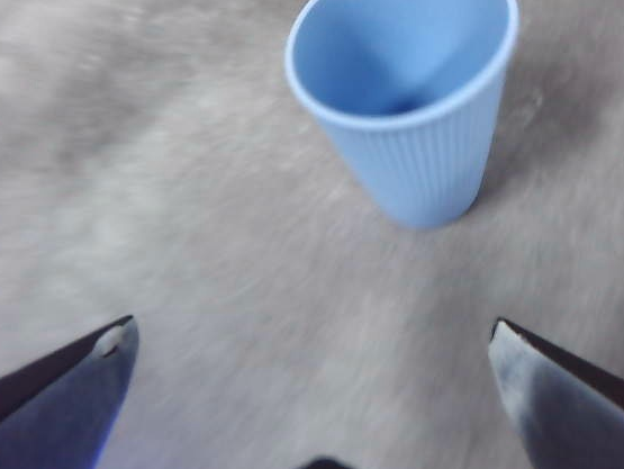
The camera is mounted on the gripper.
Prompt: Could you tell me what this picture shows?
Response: A light blue cup stands upright on a mottled grey surface, with the two fingers of a gripper showing at the lower corners.

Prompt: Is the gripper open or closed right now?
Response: It is open.

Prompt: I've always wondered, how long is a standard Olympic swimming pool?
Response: An Olympic swimming pool is 50 metres long.

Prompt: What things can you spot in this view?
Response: I can see a light blue ribbed cup, a mottled grey surface and the two fingers of a gripper.

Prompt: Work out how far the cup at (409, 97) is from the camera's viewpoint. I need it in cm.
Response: Roughly 24.9 cm.

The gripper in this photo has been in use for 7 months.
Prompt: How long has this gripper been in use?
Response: It has been in use for 7 months.

